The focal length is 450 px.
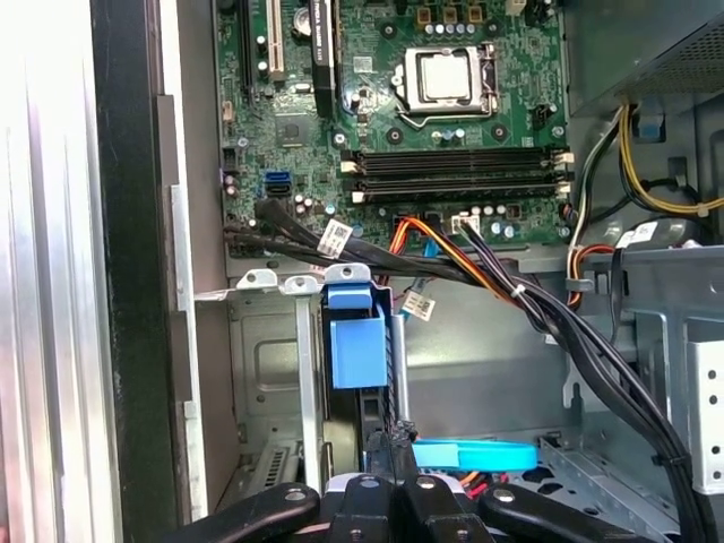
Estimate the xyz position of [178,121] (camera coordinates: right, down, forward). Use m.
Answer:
(-0.065, -0.055, 0.158)

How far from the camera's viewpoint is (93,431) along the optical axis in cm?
31.9

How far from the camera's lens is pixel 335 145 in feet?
1.02

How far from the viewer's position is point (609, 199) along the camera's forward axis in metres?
0.33

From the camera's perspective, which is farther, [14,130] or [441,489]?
[14,130]

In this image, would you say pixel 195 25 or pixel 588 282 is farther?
pixel 588 282

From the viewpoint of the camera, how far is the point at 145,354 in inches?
5.91

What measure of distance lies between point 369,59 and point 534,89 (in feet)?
0.40

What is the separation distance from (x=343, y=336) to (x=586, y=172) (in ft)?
0.80

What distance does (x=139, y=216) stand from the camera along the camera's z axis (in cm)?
15.0

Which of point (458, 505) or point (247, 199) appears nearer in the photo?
point (458, 505)

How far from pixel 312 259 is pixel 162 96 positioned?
12.0 centimetres

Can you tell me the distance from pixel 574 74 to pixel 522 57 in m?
0.04

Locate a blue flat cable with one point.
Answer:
(475, 456)

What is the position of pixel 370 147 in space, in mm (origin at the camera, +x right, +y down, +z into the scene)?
(6, -90, 312)

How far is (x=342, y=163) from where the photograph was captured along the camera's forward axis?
0.981 ft

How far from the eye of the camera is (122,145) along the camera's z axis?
150 millimetres

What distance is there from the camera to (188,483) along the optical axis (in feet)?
0.52
